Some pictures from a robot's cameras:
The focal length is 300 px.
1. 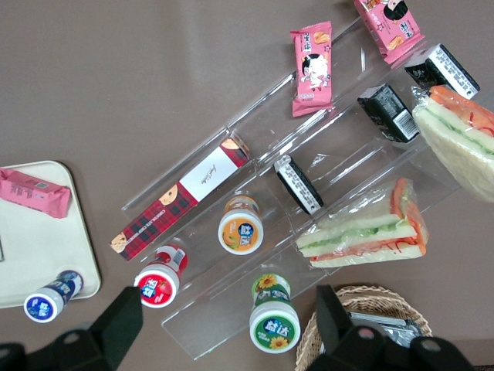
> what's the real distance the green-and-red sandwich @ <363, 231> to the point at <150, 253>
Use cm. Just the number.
39.4
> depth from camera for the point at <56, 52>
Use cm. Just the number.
47.8
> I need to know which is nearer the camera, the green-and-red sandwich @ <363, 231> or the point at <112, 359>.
point at <112, 359>
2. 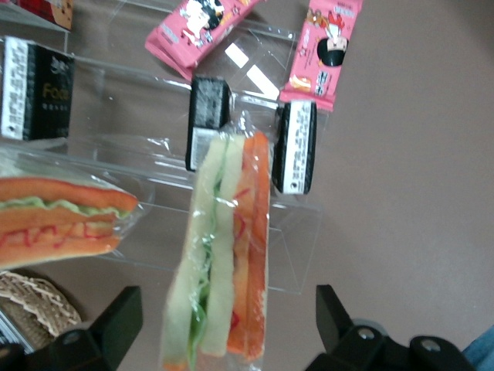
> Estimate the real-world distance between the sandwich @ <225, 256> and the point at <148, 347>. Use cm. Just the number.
34.7
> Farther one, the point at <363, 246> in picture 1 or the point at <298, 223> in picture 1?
point at <298, 223> in picture 1
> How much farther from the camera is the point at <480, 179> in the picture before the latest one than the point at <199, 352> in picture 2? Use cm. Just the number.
15.9
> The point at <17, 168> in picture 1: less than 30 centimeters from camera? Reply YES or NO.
NO
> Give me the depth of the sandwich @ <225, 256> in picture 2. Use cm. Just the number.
16.8
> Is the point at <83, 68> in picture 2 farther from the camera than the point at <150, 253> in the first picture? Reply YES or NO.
NO
